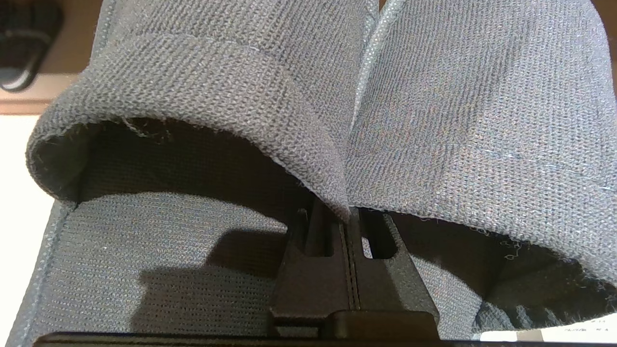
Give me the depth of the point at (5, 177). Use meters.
0.74 meters.
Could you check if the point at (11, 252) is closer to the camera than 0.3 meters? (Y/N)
N
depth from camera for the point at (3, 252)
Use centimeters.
68 centimeters, roughly.
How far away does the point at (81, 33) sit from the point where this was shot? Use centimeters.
Maybe 77 centimeters.
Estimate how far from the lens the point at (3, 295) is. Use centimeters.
65 centimeters, roughly.
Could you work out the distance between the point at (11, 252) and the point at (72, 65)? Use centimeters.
Roughly 44 centimeters.
